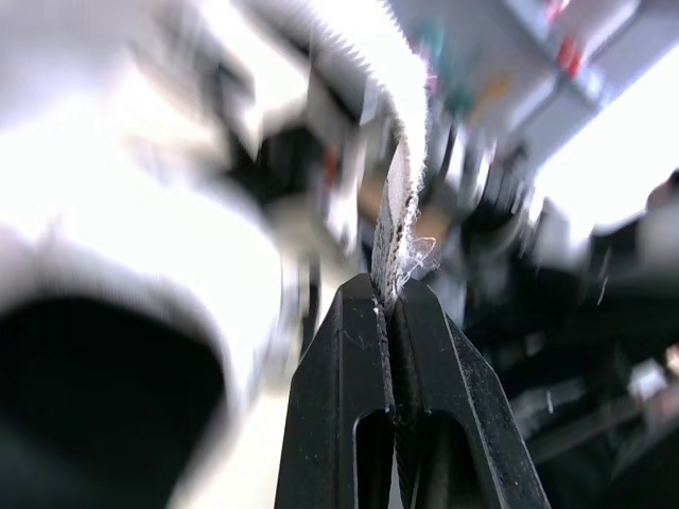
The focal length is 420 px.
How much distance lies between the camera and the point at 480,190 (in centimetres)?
29.9

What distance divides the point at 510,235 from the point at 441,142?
0.099m

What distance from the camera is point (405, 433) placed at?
2.44 inches

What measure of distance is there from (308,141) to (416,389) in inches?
6.76

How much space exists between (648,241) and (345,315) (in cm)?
30.3

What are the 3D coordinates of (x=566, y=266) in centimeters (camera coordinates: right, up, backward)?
(17.3, -0.9, -32.1)

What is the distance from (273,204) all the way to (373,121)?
2.82 inches

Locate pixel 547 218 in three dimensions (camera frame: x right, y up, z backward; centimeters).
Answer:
(16.7, 3.0, -33.6)

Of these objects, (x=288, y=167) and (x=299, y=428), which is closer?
(x=299, y=428)

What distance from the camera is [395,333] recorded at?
7.4 cm

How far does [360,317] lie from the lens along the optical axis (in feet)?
0.231

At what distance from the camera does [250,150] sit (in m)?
0.228

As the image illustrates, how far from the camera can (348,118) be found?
0.637 ft

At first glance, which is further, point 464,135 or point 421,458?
point 464,135

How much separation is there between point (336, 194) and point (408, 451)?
17.7cm

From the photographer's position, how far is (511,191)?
1.025 ft

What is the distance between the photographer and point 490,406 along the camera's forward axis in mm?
60

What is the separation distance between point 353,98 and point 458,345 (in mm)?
146

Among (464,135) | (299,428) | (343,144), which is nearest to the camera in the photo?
(299,428)

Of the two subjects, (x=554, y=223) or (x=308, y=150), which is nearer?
(x=308, y=150)

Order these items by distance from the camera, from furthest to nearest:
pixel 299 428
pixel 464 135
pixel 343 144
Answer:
1. pixel 464 135
2. pixel 343 144
3. pixel 299 428

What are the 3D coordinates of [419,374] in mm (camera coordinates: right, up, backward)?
(12, -18, -62)

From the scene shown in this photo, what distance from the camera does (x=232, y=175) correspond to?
226 mm
